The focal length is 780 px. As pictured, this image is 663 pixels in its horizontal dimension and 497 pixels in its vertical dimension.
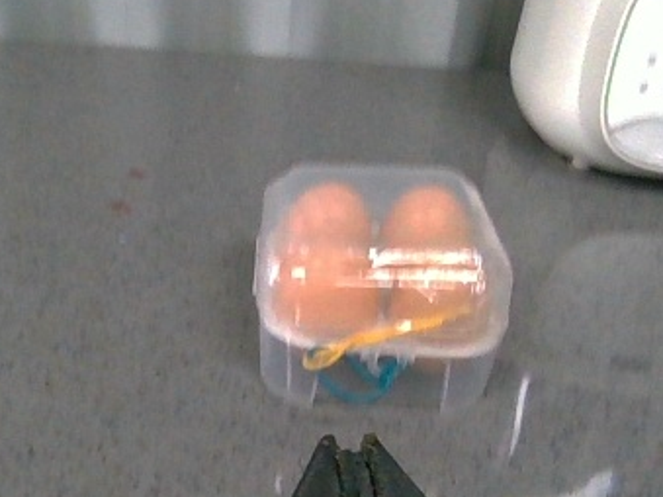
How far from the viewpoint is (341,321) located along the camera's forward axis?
301mm

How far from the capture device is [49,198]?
457mm

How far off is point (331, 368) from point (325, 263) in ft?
0.136

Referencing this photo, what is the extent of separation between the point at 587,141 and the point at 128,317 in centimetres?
33.4

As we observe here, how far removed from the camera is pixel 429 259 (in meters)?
0.309

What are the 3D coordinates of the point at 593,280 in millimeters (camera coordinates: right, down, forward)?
(140, 18, 433)

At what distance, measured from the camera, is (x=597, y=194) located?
53.2 centimetres

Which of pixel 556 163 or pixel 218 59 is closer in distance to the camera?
pixel 556 163

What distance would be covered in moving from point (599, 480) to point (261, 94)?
45.3 centimetres

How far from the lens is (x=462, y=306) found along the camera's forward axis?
0.989 feet

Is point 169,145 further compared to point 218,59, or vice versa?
point 218,59

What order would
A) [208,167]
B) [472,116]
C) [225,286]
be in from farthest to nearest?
1. [472,116]
2. [208,167]
3. [225,286]

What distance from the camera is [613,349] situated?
1.233 feet

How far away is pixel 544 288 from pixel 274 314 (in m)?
0.175

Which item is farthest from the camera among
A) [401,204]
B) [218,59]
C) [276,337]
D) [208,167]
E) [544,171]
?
[218,59]

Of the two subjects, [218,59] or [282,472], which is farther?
[218,59]

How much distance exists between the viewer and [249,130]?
583mm

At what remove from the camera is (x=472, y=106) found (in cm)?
68.0

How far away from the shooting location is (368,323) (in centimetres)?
30.1

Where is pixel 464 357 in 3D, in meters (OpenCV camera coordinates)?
(0.052, 0.043, 0.310)

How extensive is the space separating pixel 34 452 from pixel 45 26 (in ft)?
1.873

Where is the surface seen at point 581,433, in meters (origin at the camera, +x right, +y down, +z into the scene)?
(0.101, 0.075, 0.321)

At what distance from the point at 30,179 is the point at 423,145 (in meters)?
0.279
